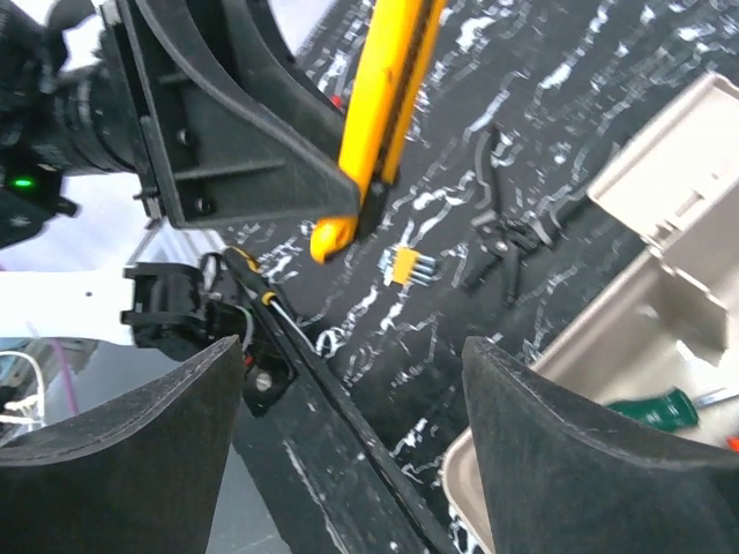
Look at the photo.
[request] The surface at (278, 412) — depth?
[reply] 20.2 in
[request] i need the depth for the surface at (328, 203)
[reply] 8.0 in
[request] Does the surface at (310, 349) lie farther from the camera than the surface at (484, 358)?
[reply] yes
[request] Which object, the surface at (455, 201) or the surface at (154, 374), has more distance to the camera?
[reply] the surface at (154, 374)
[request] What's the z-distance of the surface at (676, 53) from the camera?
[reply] 15.5 in
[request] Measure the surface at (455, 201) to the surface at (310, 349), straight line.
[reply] 8.2 in
